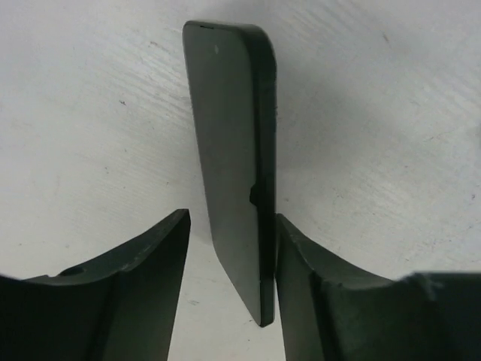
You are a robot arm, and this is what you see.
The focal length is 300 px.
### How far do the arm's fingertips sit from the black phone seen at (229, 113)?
5.7 centimetres

